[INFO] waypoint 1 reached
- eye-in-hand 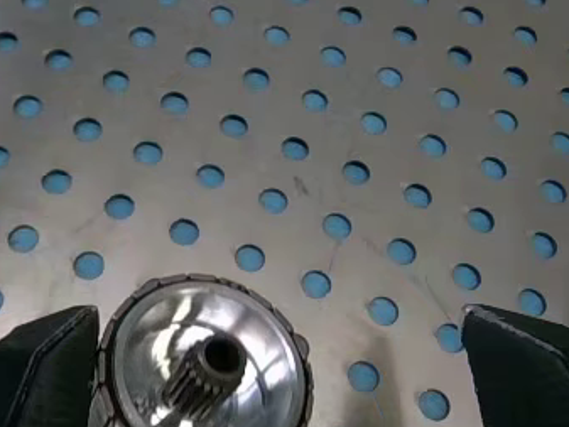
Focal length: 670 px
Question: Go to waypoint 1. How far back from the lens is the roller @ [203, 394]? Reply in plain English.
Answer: 10.0 centimetres from the camera.

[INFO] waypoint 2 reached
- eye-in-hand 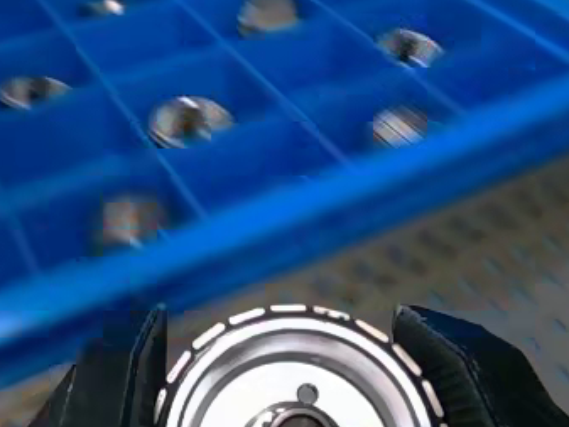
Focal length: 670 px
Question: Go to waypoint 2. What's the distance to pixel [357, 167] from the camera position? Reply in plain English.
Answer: Pixel [357, 167] sits about 21.0 centimetres away.

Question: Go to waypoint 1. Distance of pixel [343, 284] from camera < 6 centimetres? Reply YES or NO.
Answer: NO

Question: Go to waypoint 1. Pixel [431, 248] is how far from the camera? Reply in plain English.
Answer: Maybe 16.5 centimetres.

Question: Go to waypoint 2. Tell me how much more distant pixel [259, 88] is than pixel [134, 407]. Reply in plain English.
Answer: Around 19.4 centimetres, I think.

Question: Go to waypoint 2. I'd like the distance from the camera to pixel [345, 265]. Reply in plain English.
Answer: That's 22.4 centimetres.

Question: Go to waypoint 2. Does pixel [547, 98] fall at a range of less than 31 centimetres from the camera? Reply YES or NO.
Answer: YES

